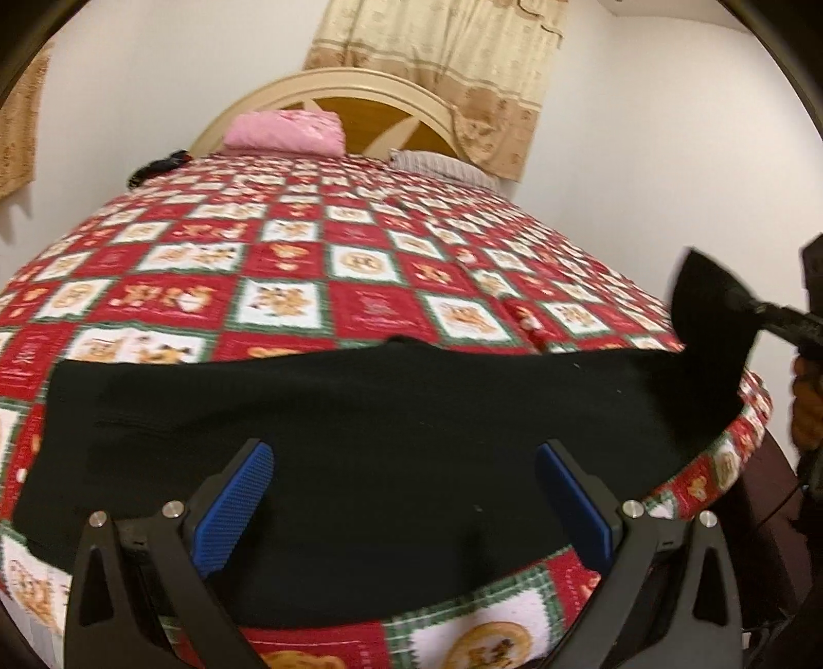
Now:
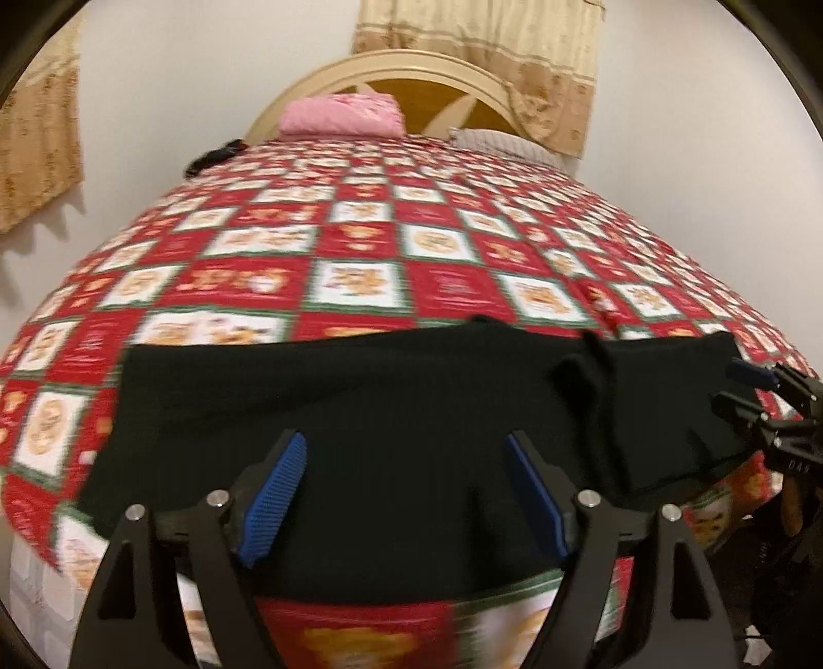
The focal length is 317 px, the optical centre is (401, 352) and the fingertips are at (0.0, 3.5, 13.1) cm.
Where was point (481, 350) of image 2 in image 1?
[415, 367]
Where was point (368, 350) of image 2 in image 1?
[302, 367]
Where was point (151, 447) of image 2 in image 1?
[77, 467]
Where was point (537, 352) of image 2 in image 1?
[471, 369]
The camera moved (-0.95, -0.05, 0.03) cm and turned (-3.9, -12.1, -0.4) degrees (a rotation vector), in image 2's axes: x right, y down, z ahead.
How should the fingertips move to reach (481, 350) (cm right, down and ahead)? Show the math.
Same point in image 1: (415, 367)
Lens distortion: too large to triangulate
Depth: about 18.8 cm
Right of the camera: about 4.9 cm
Down from the camera: about -0.1 cm
Offset = (right, down, depth) - fingertips = (4.9, -0.1, 18.8) - (0.0, 3.5, 13.1) = (4.9, -3.6, 5.7) cm
If I closed now, would that point be between the fingertips? no
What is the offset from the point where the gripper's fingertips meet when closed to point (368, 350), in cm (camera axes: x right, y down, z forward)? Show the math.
Same point in image 1: (302, 367)
Lens distortion: too large to triangulate
Depth: about 17.8 cm
Right of the camera = (x - centre x) * depth / focal length = (368 - 401) * 17.8 / 317 = -1.9 cm
Down from the camera = (y - centre y) * depth / focal length = (350 - 352) * 17.8 / 317 = -0.1 cm
Offset = (right, down, depth) - fingertips = (-1.9, -0.1, 17.8) - (0.0, 3.5, 13.1) = (-1.9, -3.6, 4.7) cm
If I closed now, would that point be between the fingertips? no
